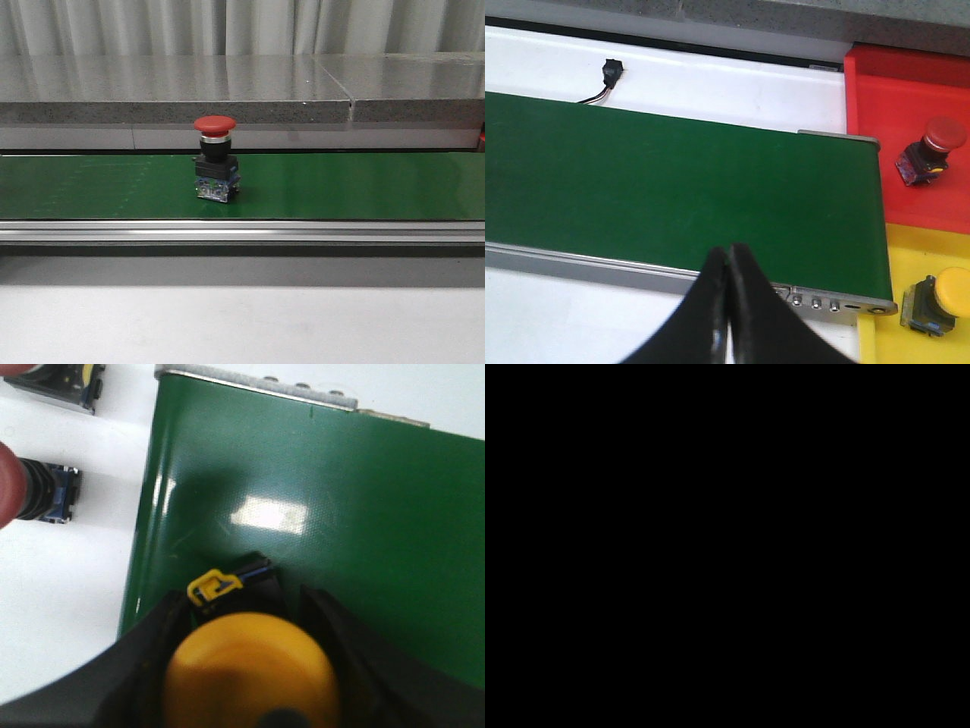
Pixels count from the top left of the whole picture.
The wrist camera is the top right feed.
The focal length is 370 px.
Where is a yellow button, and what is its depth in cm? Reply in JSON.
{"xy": [941, 299], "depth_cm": 27.9}
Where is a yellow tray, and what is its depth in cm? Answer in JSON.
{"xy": [909, 250], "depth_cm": 35.9}
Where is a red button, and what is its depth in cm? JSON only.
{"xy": [930, 149], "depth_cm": 35.7}
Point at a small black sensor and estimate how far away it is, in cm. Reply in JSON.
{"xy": [610, 70], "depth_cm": 46.8}
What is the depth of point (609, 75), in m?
0.46
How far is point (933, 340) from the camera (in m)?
0.32
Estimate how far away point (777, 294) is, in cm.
8.5
